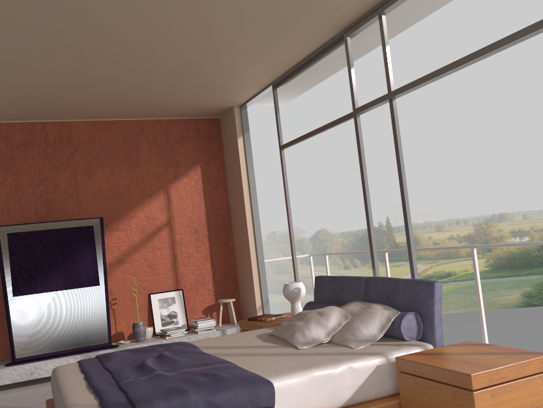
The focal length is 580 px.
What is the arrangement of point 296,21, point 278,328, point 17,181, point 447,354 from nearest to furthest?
point 447,354 → point 278,328 → point 296,21 → point 17,181

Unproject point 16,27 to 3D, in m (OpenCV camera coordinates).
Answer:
(-1.94, -1.34, 4.40)

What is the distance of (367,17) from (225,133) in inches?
138

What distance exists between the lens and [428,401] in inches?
124

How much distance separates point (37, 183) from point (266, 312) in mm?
3327

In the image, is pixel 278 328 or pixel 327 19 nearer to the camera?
pixel 278 328

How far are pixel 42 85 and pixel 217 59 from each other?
183 centimetres

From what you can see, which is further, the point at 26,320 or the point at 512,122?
the point at 512,122

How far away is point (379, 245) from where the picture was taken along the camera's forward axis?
2383cm

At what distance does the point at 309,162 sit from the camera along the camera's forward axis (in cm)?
2473

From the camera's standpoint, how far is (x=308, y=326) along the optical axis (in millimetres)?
4150

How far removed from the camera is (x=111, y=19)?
4476 mm

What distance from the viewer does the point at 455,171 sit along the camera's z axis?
23.1 metres

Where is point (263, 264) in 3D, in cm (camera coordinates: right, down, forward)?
(-11, 80, 761)

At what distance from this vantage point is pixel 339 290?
488cm

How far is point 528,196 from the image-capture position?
2236 centimetres

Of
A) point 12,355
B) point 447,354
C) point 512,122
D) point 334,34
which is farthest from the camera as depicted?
point 512,122

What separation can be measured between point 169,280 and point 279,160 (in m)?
17.7

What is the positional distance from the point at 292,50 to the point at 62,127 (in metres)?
3.36

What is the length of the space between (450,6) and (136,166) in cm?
1952

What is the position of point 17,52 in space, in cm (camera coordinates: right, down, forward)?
(-216, -129, 491)

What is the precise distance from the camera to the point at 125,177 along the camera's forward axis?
300 inches

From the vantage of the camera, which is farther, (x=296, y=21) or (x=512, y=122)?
(x=512, y=122)
